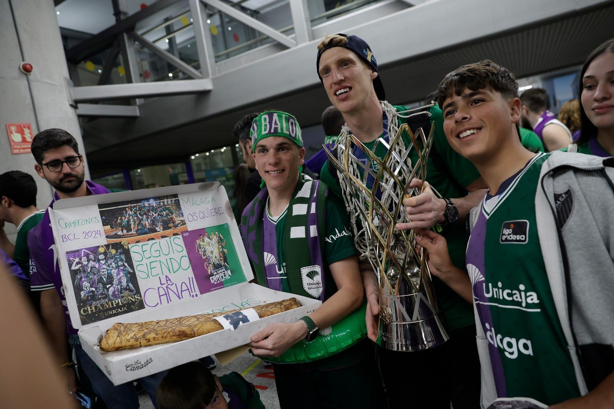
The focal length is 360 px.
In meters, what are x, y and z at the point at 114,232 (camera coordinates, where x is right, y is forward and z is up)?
(-0.65, 1.21, -0.10)

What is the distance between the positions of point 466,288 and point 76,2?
8480mm

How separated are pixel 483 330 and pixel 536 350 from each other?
176 millimetres

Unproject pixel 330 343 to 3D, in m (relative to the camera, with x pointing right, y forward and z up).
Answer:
(0.07, 1.14, -0.44)

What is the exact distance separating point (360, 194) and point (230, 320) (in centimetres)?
53

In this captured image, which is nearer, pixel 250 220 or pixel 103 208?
pixel 103 208

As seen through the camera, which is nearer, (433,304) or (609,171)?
(609,171)

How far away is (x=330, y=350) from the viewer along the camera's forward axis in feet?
3.72

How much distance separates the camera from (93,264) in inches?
44.6

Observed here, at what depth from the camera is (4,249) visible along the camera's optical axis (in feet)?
7.79

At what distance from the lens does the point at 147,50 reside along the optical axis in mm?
7031

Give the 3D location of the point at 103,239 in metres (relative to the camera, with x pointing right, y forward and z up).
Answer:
(-0.67, 1.18, -0.11)

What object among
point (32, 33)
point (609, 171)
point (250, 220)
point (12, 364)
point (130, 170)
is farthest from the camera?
point (130, 170)

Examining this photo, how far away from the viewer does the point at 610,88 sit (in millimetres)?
1219

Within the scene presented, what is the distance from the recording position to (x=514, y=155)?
37.5 inches

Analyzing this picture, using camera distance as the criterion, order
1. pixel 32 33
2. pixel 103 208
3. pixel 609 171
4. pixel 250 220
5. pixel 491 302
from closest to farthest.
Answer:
1. pixel 609 171
2. pixel 491 302
3. pixel 103 208
4. pixel 250 220
5. pixel 32 33

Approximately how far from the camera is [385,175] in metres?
1.16

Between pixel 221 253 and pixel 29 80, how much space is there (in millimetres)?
3375

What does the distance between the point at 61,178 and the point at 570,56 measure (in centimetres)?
704

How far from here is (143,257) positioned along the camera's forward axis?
1216mm

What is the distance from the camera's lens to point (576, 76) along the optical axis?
730 centimetres

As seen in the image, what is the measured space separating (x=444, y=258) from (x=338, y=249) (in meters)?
0.36

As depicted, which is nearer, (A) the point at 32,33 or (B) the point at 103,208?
(B) the point at 103,208
